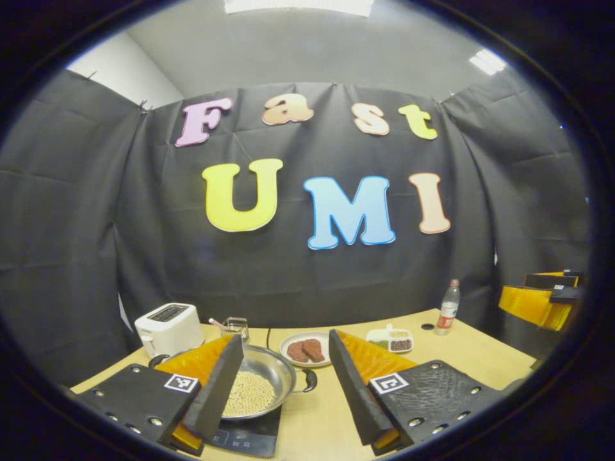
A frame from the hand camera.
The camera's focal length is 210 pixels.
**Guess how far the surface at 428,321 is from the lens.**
69.1 cm.

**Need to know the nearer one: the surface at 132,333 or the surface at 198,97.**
The surface at 132,333.

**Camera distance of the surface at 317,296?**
83.6 cm.

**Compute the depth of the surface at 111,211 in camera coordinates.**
66.4 cm.

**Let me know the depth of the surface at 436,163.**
93.1 cm.

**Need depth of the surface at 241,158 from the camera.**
84.1 cm.

